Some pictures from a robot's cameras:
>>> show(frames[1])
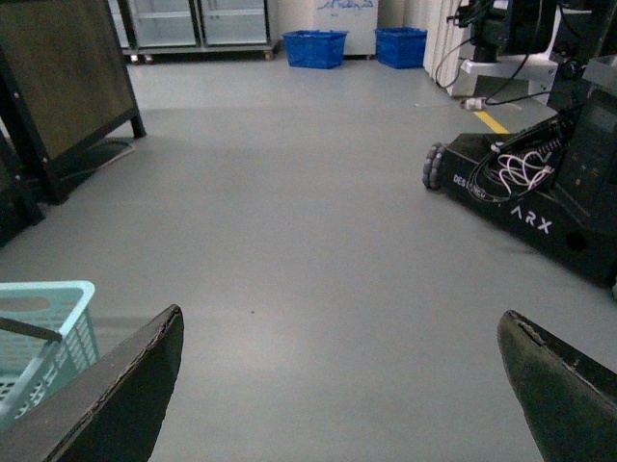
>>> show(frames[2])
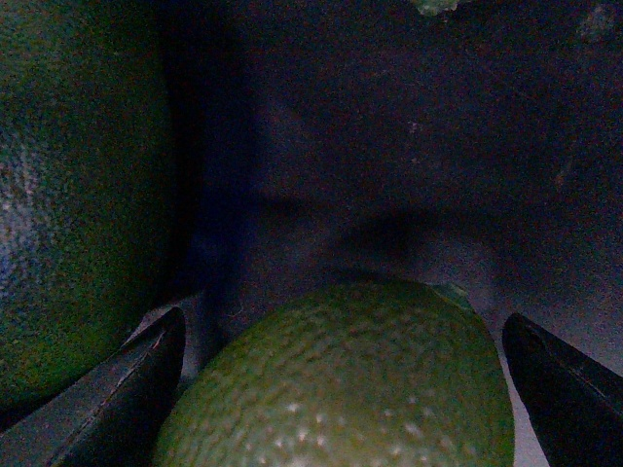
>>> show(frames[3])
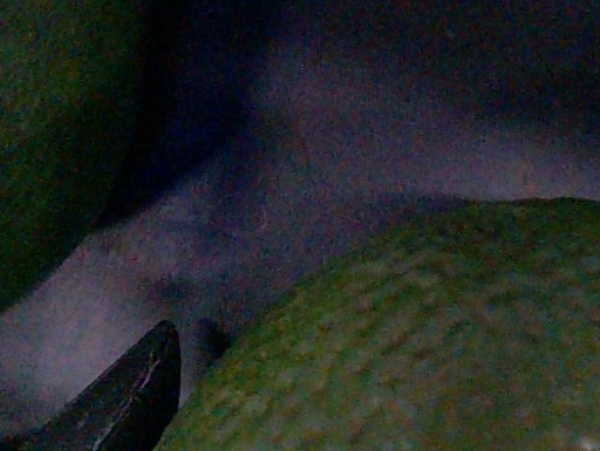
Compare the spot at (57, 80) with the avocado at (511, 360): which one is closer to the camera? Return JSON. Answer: {"result": "avocado at (511, 360)"}
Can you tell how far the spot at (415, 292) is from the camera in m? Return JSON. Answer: {"result_m": 0.060}
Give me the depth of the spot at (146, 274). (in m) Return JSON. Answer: {"result_m": 0.119}
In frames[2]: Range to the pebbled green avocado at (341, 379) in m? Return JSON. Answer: {"result_m": 0.059}
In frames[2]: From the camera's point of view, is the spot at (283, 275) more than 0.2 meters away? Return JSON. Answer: {"result": false}
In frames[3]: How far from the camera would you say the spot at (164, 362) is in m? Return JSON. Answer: {"result_m": 0.091}
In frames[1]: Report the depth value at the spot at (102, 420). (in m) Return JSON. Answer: {"result_m": 0.066}
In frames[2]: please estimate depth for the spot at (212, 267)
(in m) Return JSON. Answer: {"result_m": 0.112}
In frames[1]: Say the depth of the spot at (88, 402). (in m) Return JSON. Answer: {"result_m": 0.065}
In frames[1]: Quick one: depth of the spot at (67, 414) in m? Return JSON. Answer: {"result_m": 0.063}
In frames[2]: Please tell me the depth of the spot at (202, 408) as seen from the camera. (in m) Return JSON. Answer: {"result_m": 0.064}
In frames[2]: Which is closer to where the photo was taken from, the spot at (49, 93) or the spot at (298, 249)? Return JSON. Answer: {"result": "spot at (49, 93)"}
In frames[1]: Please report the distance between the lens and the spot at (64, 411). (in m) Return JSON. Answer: {"result_m": 0.063}
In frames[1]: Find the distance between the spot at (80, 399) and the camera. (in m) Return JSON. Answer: {"result_m": 0.066}
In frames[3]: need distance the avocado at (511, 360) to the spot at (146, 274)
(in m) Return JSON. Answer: {"result_m": 0.078}
